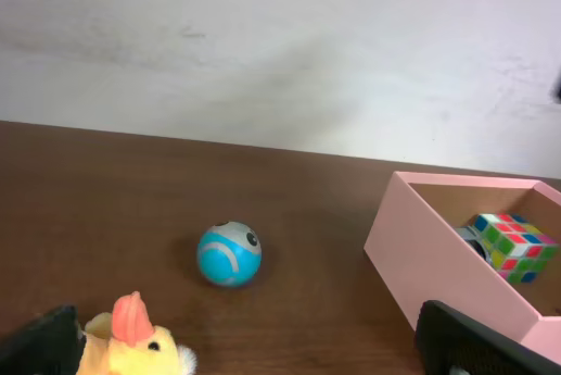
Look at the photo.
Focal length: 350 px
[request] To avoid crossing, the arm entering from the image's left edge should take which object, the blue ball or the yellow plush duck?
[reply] The yellow plush duck.
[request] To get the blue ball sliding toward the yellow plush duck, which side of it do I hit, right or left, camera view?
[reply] Right.
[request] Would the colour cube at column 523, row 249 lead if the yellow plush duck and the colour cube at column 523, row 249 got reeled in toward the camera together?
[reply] No.
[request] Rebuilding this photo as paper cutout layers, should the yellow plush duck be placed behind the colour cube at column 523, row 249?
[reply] No.
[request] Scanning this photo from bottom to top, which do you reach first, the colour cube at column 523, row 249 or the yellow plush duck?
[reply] The yellow plush duck.
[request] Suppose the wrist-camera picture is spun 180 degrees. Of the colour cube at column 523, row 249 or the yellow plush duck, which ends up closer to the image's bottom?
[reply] The colour cube.
